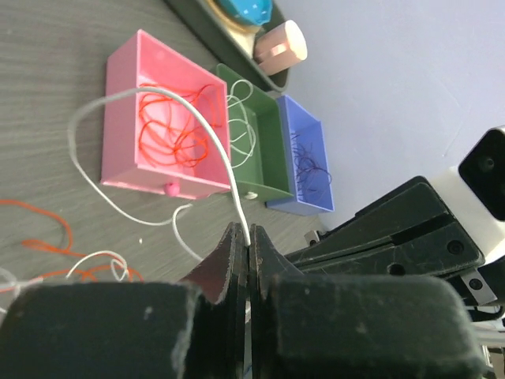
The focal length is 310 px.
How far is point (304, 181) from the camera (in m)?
0.746
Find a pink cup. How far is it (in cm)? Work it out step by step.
Location: (281, 47)
Endpoints: (270, 31), (290, 67)
Size in pixels = √((290 − 270)² + (67 − 31)²) = 41 px
Real size ≈ 7.9 cm
Distance = focal length × real size / size in pixels = 310 × 7.9 / 41 = 59.7 cm
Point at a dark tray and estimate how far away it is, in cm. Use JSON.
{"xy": [195, 13], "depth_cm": 49.7}
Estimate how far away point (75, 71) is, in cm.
35.1
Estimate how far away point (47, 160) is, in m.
0.307
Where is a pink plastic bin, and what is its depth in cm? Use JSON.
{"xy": [170, 69], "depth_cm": 41.4}
